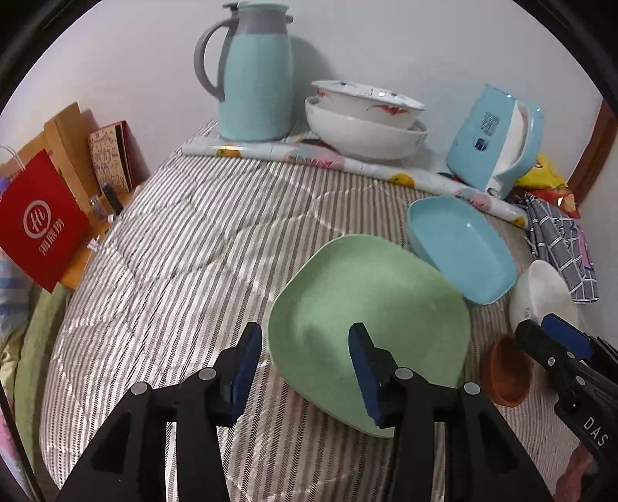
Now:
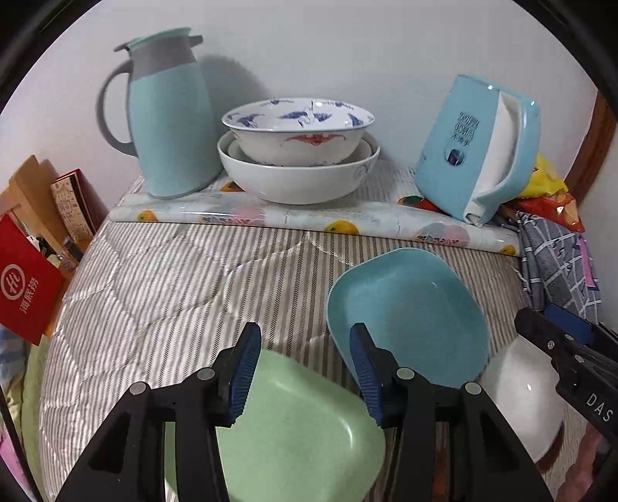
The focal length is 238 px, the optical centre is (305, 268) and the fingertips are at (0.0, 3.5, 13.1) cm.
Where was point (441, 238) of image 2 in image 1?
[471, 200]
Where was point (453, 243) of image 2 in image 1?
[479, 205]
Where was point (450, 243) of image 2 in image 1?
[478, 205]
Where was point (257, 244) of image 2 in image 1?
[337, 181]
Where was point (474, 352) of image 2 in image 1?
[505, 276]
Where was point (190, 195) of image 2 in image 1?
[267, 142]
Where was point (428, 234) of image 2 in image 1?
[462, 195]
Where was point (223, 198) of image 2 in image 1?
[301, 147]
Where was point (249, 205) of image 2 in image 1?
[328, 153]
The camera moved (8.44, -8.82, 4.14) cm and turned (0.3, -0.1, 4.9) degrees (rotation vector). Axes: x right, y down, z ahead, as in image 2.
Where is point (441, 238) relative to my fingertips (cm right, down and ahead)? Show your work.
Match in image 1: (471, 200)
Lens distortion: too large to triangulate
Depth ≈ 24.5 cm
Right of the camera ≈ 16.0 cm
Down from the camera ≈ -3.5 cm
From the fingertips = (right, down, depth) - fingertips = (16.0, -3.5, 24.5) - (0.0, 3.5, 13.1) = (16.0, -7.0, 11.4) cm
Is that point where the fingertips would close? no
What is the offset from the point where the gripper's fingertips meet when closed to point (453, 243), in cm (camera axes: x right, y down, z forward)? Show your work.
Match in image 1: (479, 205)
Lens distortion: too large to triangulate
Depth ≈ 24.7 cm
Right of the camera ≈ 17.9 cm
Down from the camera ≈ -3.1 cm
From the fingertips = (right, down, depth) - fingertips = (17.9, -3.1, 24.7) - (0.0, 3.5, 13.1) = (17.9, -6.6, 11.6) cm
Is that point where the fingertips would close? no
